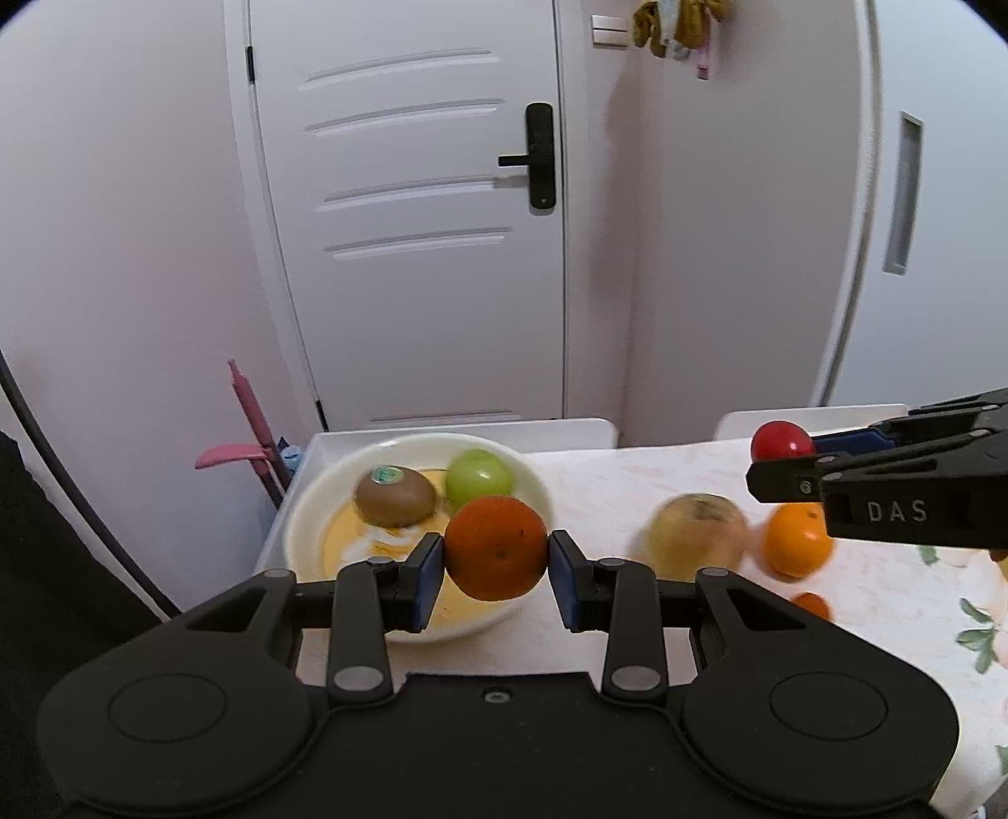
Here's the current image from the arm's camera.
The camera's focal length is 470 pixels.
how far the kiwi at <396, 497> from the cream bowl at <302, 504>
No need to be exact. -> That's roughly 8 cm.
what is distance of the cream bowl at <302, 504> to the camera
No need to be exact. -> I'd estimate 34 cm.
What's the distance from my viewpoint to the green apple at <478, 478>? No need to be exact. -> The depth is 34 cm.
